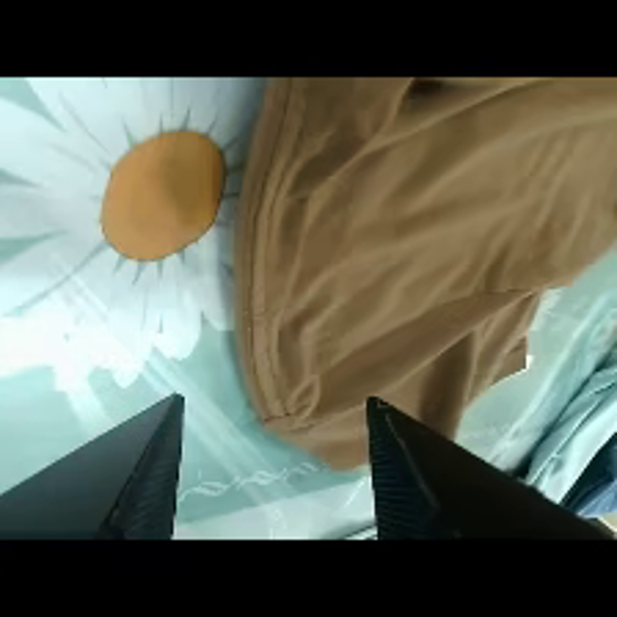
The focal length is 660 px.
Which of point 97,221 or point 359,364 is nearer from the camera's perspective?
point 97,221

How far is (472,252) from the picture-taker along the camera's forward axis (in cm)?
30.6

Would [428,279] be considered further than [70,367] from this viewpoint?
Yes

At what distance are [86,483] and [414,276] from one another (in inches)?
8.70

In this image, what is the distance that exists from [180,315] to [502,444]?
461 mm

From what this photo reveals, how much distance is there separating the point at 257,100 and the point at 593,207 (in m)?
0.266

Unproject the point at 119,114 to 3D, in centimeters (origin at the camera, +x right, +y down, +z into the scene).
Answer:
(-3.8, -4.7, 15.2)

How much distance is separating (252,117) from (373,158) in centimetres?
5.7

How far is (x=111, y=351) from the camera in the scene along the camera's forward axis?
190 millimetres

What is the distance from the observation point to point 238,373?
0.240 meters

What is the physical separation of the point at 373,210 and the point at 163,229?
88mm

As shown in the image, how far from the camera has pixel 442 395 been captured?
1.164ft

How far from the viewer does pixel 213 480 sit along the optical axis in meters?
0.269

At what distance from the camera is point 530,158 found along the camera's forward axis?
298mm

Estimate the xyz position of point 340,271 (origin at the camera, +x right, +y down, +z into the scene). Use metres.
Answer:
(0.019, -0.018, 0.243)

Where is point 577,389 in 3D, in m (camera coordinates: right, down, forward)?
(0.296, 0.072, 0.676)

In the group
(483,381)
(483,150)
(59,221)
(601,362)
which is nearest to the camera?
(59,221)

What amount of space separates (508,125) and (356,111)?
0.095 m

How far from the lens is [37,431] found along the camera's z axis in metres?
0.187

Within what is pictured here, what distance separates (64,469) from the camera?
8.2 centimetres

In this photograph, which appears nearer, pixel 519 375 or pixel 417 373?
pixel 417 373

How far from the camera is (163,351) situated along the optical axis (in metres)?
0.205

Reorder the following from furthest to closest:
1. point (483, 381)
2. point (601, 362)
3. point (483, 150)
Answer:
point (601, 362)
point (483, 381)
point (483, 150)
